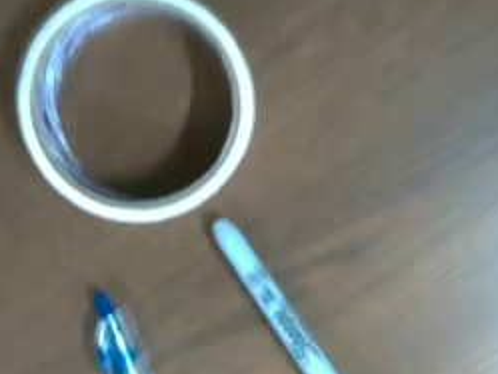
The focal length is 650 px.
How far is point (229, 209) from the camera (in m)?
0.280
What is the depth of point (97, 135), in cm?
27.6
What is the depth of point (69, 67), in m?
0.272
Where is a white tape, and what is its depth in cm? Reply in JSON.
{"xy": [119, 1], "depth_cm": 25.0}
